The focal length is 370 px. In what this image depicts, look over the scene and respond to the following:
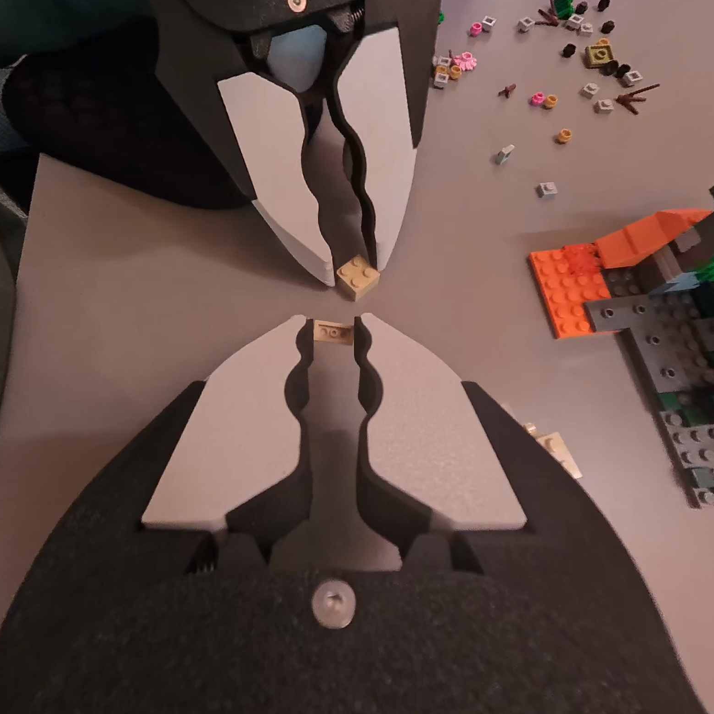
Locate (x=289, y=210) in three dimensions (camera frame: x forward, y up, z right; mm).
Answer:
(150, 62, -29)

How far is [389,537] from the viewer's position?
0.077m

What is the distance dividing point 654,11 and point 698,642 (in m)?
0.389

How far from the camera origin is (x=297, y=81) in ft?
0.489

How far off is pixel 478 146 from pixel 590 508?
0.222 m

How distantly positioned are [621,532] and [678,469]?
39 mm

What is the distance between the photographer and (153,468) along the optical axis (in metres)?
0.070

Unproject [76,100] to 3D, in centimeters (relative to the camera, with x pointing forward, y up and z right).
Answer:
(19.4, 14.7, -16.1)

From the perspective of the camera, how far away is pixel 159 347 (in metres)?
0.174

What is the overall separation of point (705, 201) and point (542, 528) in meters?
0.256

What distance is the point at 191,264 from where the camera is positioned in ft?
0.621

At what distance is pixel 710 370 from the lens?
18.5 cm

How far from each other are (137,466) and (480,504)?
0.065 m

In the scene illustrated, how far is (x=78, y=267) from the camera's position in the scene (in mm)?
184

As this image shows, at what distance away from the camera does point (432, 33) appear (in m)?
0.131

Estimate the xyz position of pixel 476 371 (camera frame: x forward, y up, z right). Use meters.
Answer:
(0.182, -0.006, 0.056)

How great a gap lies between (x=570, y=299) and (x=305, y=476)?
0.566ft

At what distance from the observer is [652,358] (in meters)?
0.181
